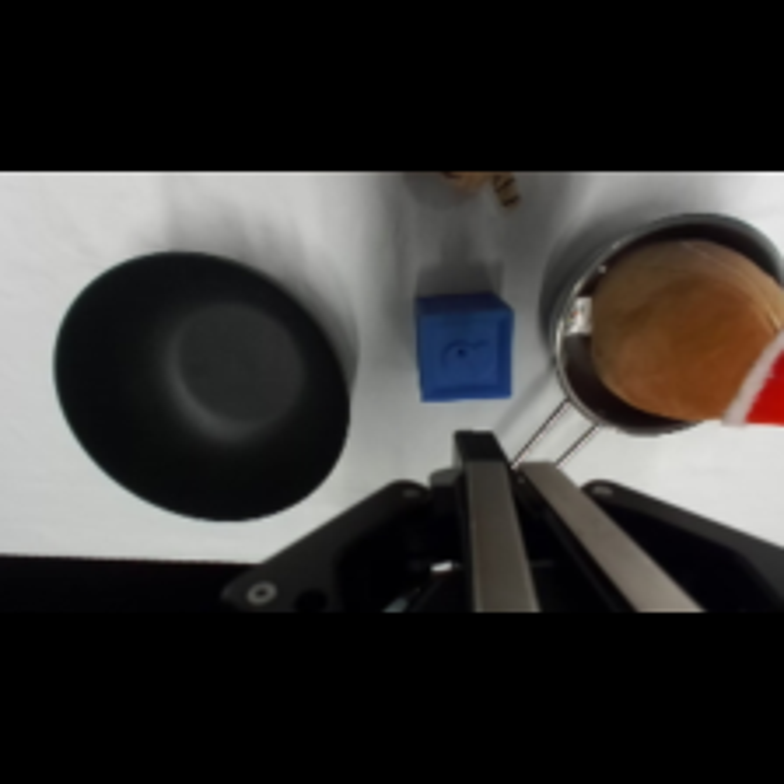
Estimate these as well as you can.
**Question:** would the black bowl at pixel (194, 383) be more than 4 inches across
Return a boolean.
**Answer:** true

**Question:** Estimate the camera's range to the black bowl at pixel (194, 383). Tell me briefly.
**Answer:** Somewhere near 12.4 inches.

